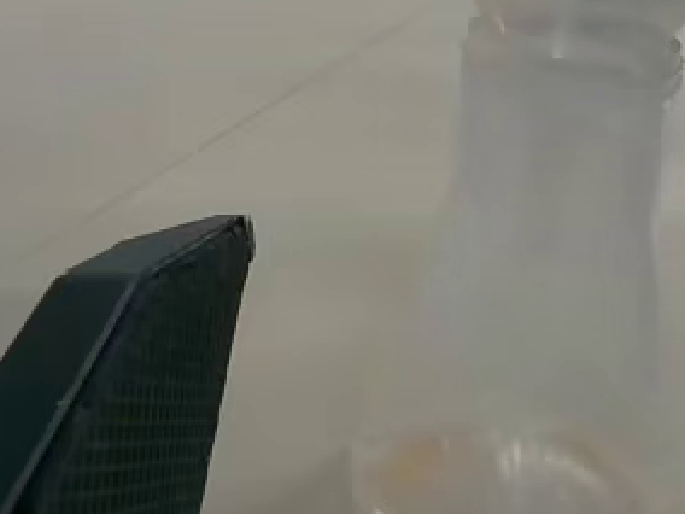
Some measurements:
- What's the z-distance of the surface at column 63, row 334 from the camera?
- The depth is 2.9 inches.
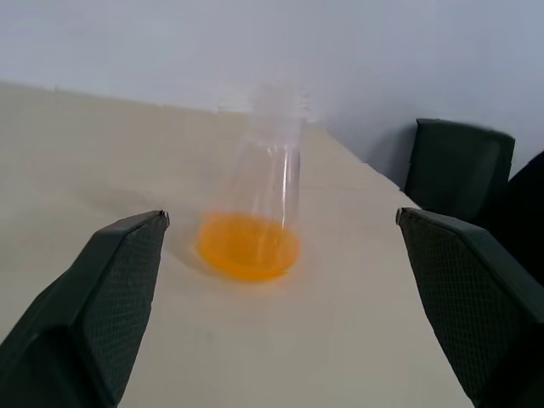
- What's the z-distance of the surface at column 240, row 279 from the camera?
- The depth is 11.3 inches.
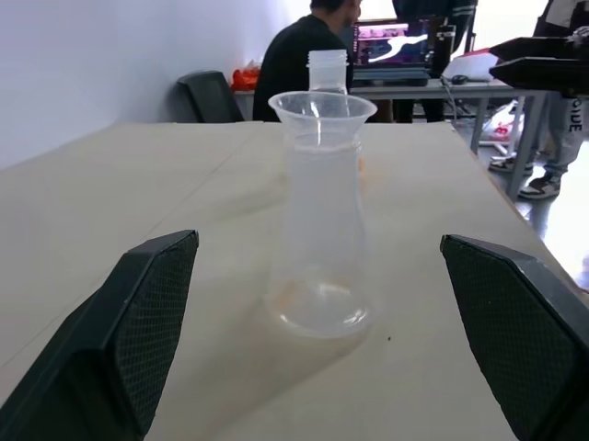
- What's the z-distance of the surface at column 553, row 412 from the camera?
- The depth is 2.4 inches.
